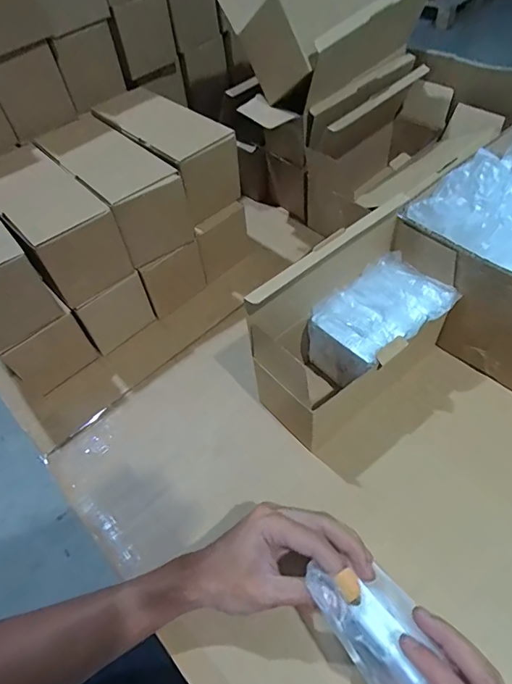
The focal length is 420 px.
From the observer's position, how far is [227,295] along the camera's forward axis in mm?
639

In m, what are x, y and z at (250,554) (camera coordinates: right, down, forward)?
(-0.004, 0.167, 0.333)

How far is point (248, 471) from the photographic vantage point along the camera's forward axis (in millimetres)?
470

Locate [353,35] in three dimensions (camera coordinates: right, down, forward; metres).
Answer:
(0.119, -0.372, 0.515)

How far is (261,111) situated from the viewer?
587 mm

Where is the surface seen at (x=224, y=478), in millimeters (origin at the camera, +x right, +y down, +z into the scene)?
(-36, 152, 470)

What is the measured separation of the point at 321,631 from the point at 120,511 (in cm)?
22.8

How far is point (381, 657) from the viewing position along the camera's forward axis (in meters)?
0.282

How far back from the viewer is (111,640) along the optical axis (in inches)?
13.58

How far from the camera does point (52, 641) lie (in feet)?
1.103

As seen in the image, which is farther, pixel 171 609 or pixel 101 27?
pixel 101 27

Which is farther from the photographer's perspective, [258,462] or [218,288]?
[218,288]

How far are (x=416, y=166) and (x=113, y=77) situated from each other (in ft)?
1.650

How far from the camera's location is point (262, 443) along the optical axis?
483 millimetres

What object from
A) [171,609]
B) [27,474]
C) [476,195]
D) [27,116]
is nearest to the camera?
[171,609]

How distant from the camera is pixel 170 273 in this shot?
580 millimetres

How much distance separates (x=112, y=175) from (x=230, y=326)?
25.5 centimetres

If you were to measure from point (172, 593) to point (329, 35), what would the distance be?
59.5 cm

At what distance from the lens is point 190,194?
52.9 cm

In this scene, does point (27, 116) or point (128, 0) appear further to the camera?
point (27, 116)

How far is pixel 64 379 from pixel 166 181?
0.285 metres

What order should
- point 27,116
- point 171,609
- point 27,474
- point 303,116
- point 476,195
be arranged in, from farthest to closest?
point 27,474 → point 27,116 → point 303,116 → point 476,195 → point 171,609

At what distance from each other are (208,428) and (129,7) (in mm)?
619
